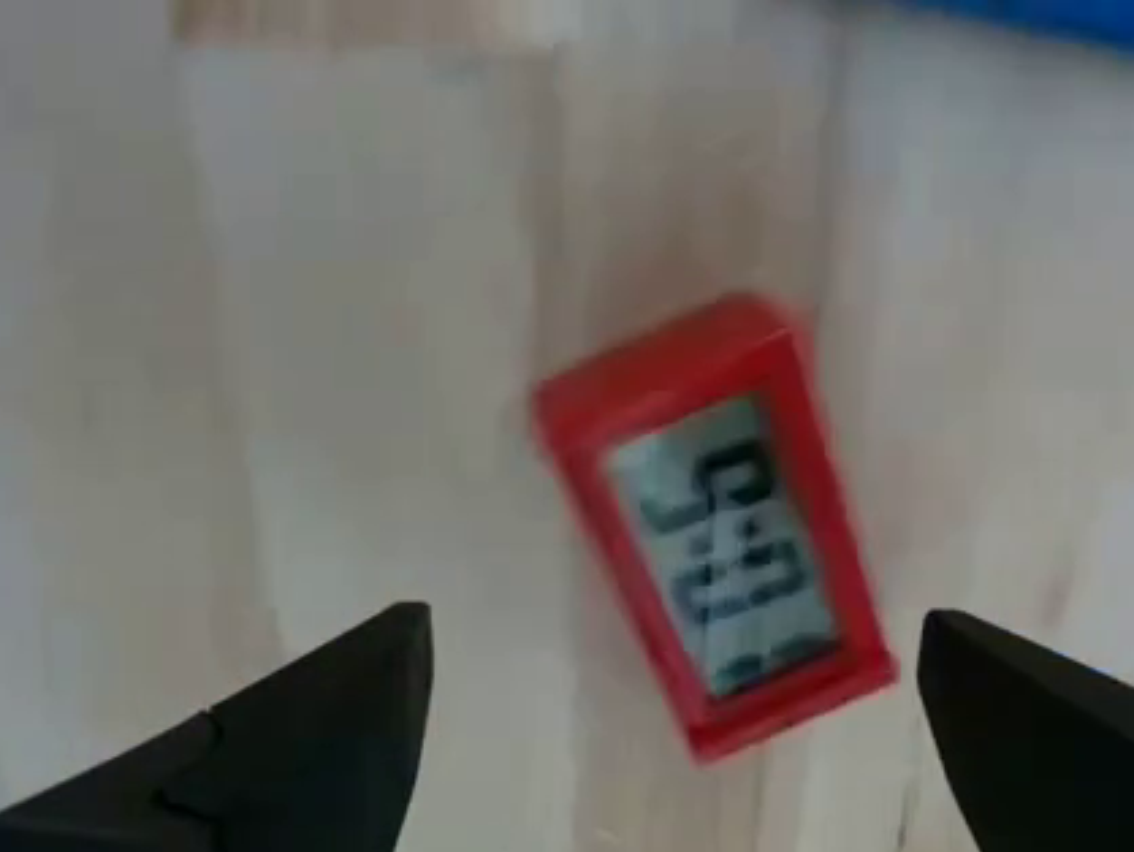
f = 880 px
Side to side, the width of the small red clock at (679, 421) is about 0.03 m.
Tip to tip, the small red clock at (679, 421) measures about 0.06 m.
